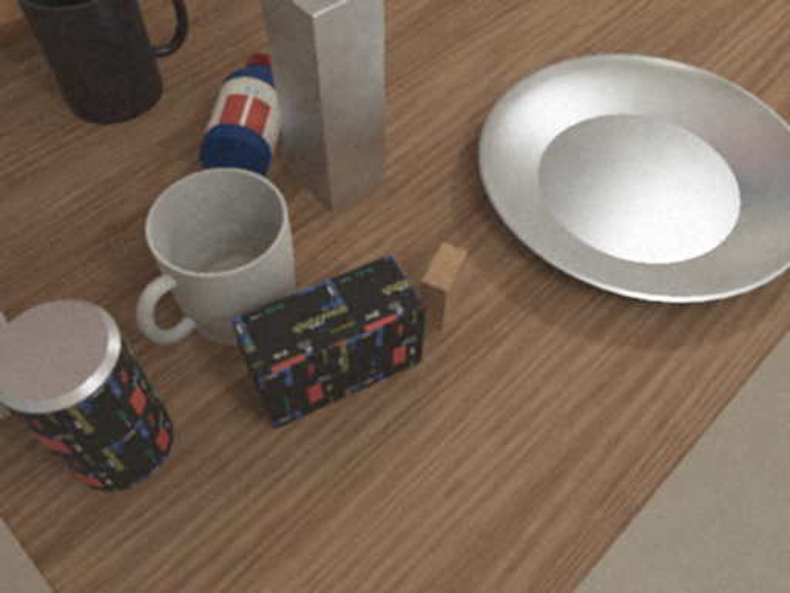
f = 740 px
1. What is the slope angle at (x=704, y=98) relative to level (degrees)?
approx. 25°
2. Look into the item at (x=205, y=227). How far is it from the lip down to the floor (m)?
approx. 0.088 m
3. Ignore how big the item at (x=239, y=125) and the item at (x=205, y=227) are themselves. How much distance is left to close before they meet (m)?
approx. 0.065 m
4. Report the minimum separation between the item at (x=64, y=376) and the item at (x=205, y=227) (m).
approx. 0.022 m
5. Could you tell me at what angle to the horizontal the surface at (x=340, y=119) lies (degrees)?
approx. 90°
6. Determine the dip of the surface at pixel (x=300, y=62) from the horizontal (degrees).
approx. 90°
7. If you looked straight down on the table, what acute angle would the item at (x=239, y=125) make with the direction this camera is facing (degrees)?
approx. 6°
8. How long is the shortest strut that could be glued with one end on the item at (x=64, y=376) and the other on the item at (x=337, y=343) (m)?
approx. 0.057 m
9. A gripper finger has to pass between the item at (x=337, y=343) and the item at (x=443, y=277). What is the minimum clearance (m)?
approx. 0.013 m
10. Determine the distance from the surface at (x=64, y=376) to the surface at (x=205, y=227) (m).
approx. 0.183 m
